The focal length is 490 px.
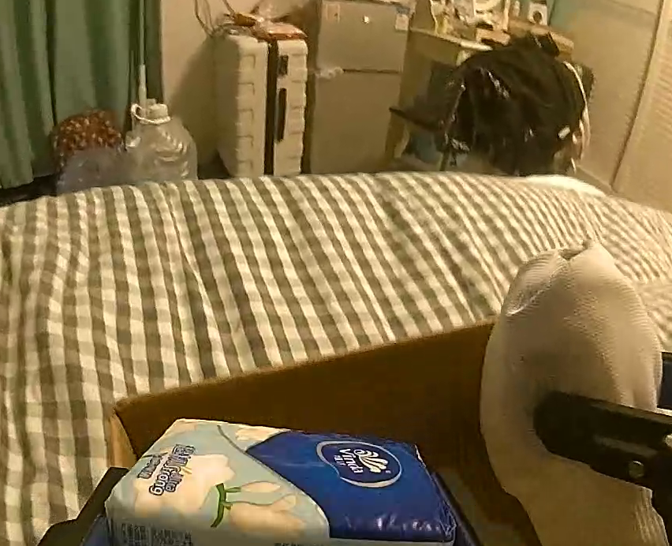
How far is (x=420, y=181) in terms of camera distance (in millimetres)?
497

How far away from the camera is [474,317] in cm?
35.9

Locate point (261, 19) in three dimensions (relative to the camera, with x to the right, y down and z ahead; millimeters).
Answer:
(-265, -1030, 1747)

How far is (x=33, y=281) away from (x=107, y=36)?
1997 millimetres

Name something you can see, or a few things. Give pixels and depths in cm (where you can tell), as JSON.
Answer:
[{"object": "small fridge", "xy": [355, 80], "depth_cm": 185.9}, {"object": "water jug", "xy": [162, 143]}, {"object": "white suitcase", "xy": [260, 103], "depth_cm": 172.5}, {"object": "open cardboard box", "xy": [268, 403], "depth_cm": 18.1}]

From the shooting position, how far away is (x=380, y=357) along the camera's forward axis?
0.193 m

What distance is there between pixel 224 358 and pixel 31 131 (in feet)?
6.885

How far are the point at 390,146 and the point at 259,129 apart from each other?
49.5cm

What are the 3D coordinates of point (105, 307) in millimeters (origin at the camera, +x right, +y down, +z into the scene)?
(-144, 18, 279)

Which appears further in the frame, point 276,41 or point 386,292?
point 276,41

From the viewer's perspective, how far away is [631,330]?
0.125 metres

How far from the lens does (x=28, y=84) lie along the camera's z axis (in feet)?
5.540

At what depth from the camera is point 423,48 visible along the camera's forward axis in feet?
6.653

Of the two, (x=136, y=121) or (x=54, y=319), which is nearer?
(x=54, y=319)

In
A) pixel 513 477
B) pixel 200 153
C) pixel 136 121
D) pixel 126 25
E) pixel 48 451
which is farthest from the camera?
pixel 200 153

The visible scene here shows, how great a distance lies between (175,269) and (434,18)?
2.137 meters

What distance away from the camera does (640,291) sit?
420 mm

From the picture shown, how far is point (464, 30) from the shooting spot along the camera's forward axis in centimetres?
206.3
